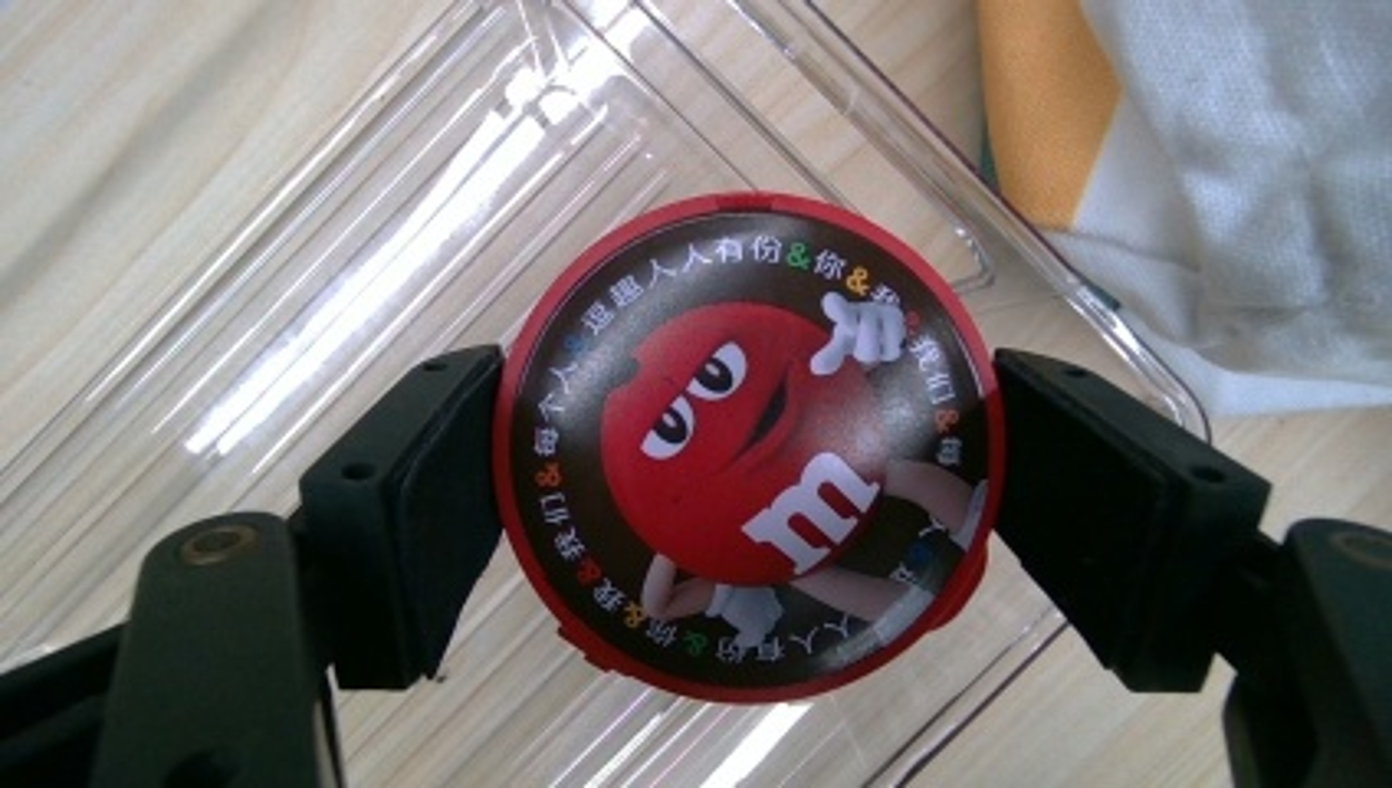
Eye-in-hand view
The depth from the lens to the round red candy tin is 0.085 m.
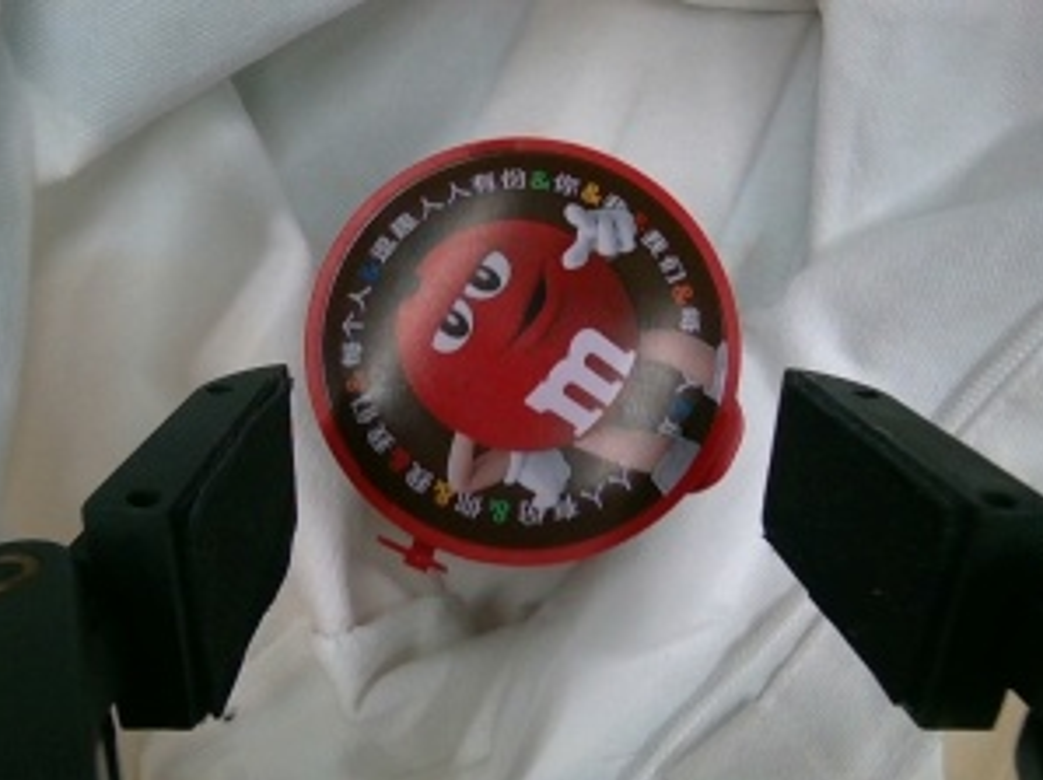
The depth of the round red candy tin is 0.108 m.
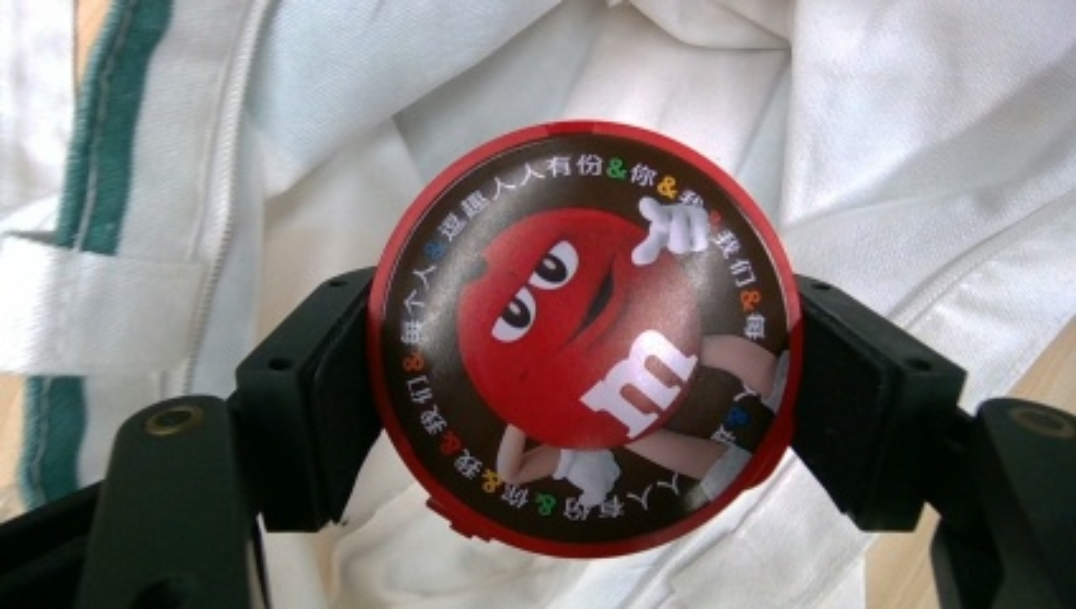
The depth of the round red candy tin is 0.071 m.
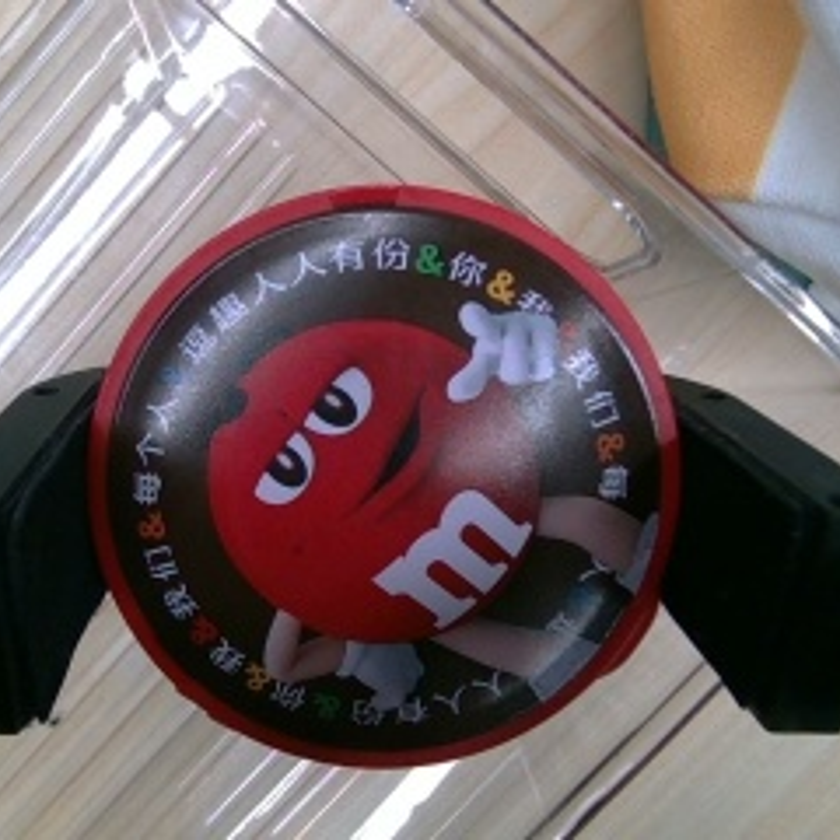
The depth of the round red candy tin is 0.080 m.
